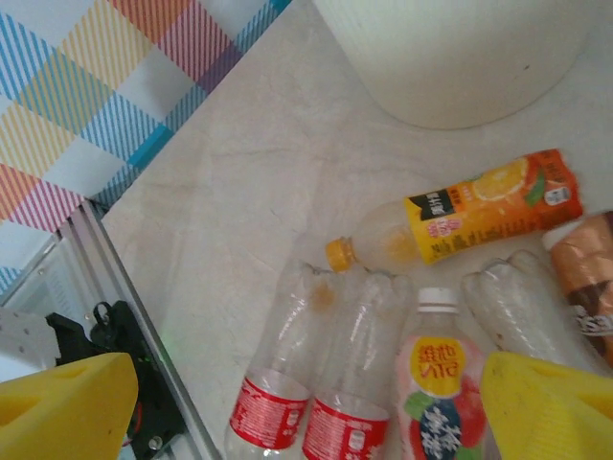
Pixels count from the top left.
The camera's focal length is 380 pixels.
How far away from the viewer does the brown-labelled bottle at [589, 278] sit?
24.8 centimetres
Quick one: the spot at [381, 72] nearer the lens than the spot at [42, 77]?
Yes
Determine the distance from the aluminium rail at [105, 278] to the brown-labelled bottle at [589, 278].
55.9 centimetres
What's the extra depth of the spot at [77, 201] beyond the spot at [348, 219]?
21.6 centimetres
How far is the spot at [106, 287] away from the spot at [42, 77]?
28.7 centimetres
Compute the depth difference, the aluminium rail at [105, 278] minus the spot at [483, 244].
20.8 centimetres
Depth reading at the spot at [383, 189]?
39.2 centimetres
